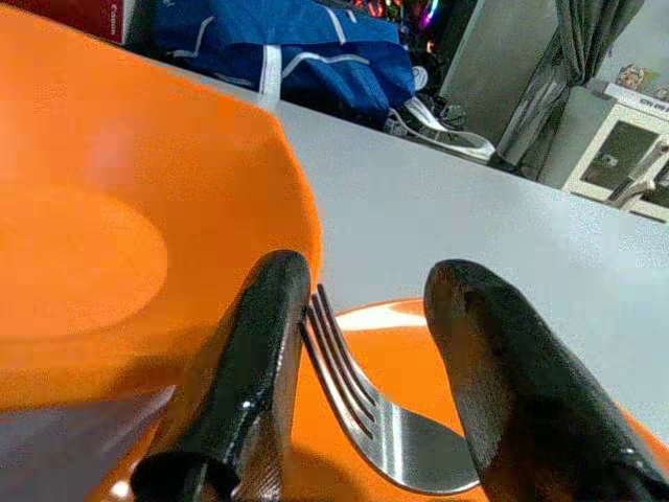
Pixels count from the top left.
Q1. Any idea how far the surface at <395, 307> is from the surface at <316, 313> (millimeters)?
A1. Approx. 92 mm.

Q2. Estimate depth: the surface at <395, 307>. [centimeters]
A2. Approx. 18.3 cm.

